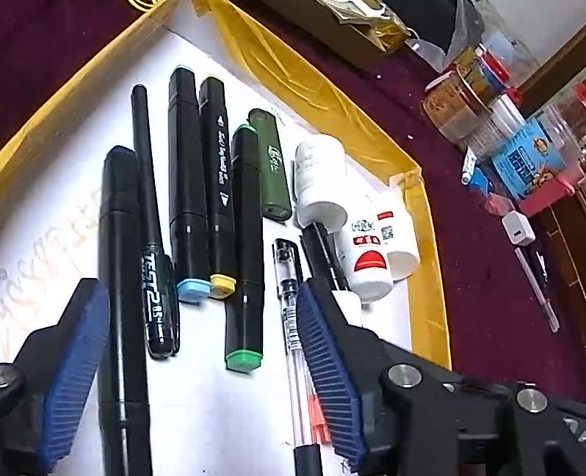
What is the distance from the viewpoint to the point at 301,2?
1.368 ft

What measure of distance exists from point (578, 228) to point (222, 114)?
1.41 meters

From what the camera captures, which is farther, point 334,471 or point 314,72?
point 314,72

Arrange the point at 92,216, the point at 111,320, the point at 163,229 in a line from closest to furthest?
the point at 111,320 < the point at 92,216 < the point at 163,229

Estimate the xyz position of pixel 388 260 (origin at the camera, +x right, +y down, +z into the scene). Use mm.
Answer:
(62, 15, 290)

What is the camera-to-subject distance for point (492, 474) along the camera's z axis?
72 millimetres

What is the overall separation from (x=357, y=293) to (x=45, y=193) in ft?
0.57

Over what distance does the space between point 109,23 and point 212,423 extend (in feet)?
0.77

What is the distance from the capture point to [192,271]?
0.18m

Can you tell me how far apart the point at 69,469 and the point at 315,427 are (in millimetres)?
110

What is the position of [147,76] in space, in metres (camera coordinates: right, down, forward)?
(-0.082, -0.093, 0.239)

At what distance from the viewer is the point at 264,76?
12.22 inches

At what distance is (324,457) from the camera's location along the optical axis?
19.7 cm

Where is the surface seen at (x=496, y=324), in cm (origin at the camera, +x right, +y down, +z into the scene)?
(21.6, 9.5, 43.9)

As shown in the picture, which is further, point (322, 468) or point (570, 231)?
point (570, 231)

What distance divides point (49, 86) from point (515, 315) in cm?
52.6

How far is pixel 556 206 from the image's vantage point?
4.485 feet

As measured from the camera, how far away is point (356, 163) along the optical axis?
354mm

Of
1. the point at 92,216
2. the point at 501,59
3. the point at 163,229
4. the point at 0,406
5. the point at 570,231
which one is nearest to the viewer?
the point at 0,406

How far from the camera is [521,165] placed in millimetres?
650

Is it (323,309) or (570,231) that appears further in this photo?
(570,231)

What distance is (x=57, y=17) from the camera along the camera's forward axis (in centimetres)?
21.0

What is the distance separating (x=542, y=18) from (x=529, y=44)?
147 millimetres
